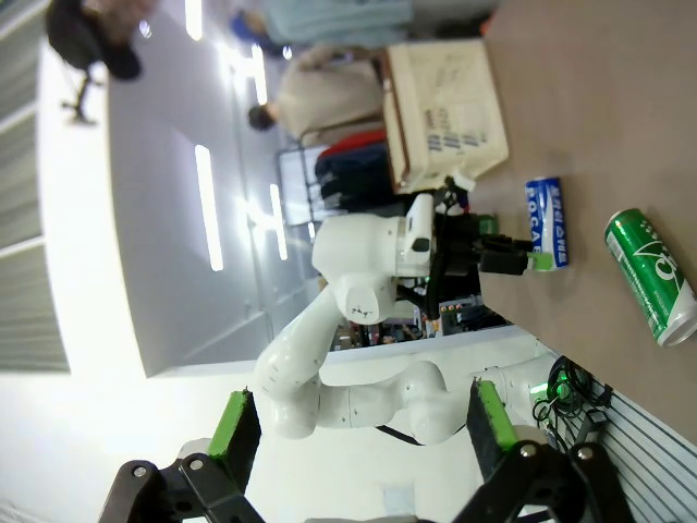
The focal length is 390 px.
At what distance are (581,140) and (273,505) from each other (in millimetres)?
1836

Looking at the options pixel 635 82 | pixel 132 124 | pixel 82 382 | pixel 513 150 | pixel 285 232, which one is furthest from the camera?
pixel 285 232

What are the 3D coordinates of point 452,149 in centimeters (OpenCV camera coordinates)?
(19.6, -22.3, 71.9)

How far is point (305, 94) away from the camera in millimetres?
2220

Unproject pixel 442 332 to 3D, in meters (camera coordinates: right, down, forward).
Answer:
(0.533, 0.383, 2.218)

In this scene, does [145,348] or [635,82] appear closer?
[635,82]

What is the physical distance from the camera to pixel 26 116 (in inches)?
73.96

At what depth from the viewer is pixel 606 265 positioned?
1.388ft

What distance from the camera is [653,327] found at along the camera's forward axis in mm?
270

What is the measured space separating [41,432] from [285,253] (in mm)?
3407

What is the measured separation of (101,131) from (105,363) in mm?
1270

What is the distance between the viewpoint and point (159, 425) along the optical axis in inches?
69.08

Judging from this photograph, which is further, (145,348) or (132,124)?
(132,124)

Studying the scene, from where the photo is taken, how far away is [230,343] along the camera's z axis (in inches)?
113.23

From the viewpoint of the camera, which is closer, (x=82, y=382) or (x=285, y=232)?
(x=82, y=382)

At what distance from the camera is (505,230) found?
0.810 meters

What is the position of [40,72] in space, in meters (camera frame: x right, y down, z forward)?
(-2.115, -1.325, 1.871)

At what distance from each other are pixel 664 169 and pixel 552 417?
710 millimetres

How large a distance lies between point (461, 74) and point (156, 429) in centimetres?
202.4

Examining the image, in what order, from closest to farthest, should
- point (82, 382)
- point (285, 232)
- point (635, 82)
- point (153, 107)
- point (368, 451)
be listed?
point (635, 82) < point (368, 451) < point (82, 382) < point (153, 107) < point (285, 232)

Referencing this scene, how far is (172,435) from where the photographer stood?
174.2cm

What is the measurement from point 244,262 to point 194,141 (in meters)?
1.198

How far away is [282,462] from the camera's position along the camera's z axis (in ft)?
5.200
